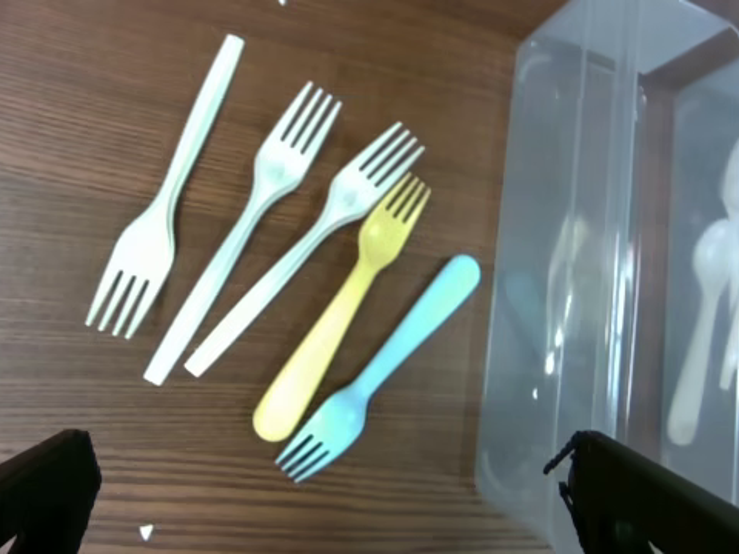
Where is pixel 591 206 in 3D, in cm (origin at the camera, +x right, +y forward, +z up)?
(10.6, 24.6, 3.4)

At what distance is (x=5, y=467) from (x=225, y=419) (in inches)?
6.88

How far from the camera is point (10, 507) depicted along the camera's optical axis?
0.223 ft

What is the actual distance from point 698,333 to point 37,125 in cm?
42.9

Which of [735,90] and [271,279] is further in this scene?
[735,90]

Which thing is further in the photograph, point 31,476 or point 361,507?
point 361,507

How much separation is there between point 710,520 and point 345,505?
222 millimetres

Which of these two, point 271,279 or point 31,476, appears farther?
point 271,279

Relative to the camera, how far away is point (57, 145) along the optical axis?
225 millimetres

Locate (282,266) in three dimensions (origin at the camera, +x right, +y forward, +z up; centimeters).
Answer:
(-4.5, 25.7, 0.5)

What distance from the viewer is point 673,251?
0.37 metres

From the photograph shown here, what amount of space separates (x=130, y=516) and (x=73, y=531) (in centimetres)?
16.2

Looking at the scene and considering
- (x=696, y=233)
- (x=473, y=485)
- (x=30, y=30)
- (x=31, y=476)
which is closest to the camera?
(x=31, y=476)

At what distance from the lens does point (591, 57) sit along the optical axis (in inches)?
10.40

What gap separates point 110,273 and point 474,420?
0.696 feet

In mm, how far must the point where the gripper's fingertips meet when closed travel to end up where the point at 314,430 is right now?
160

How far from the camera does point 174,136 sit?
24.6cm

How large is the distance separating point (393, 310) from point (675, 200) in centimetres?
23.5

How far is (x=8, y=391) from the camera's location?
0.682 feet

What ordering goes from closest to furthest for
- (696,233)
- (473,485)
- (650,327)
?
1. (473,485)
2. (650,327)
3. (696,233)

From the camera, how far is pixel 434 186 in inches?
11.79

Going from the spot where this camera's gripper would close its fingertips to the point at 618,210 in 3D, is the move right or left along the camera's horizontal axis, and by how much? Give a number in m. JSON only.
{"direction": "right", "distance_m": 0.118}

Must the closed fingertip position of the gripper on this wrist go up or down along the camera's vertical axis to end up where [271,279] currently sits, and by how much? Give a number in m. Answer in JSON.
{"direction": "up", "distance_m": 0.033}

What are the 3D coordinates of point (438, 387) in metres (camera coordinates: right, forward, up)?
(0.038, 0.287, -0.063)

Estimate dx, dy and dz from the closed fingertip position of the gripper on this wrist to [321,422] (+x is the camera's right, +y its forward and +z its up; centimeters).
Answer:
(-1.7, 15.4, -3.9)

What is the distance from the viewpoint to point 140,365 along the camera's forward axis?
230 millimetres

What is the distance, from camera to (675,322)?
36.0 cm
